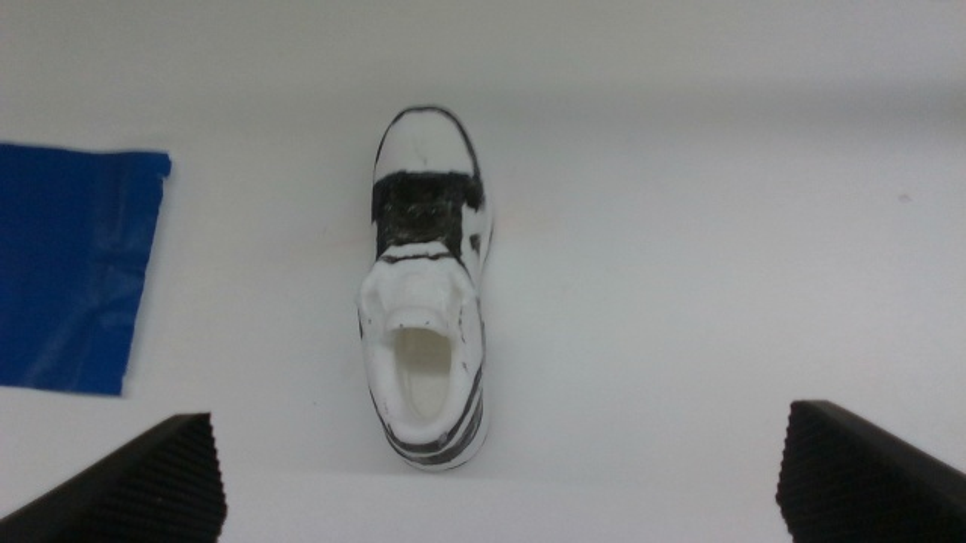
Question: how wide would u say the shoe is
Measure in cm.
Answer: 4.6

Question: Straight-line distance, the shoe located at x=427, y=287 to the mat located at x=68, y=264? Measure in cm.
Answer: 21.3

Question: What is the real-world size of the shoe at its longest? Measure in cm.
Answer: 16.5

